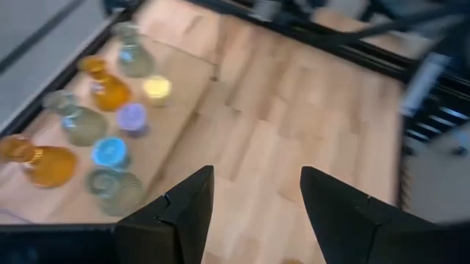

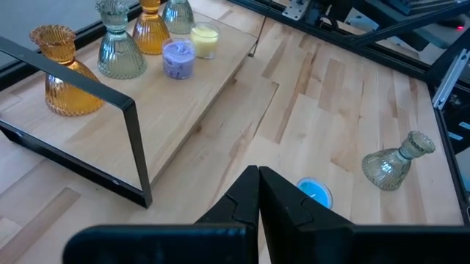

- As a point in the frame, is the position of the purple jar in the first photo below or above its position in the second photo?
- below
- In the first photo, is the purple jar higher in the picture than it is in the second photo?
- no
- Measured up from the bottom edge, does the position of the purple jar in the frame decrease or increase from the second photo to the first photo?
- decrease
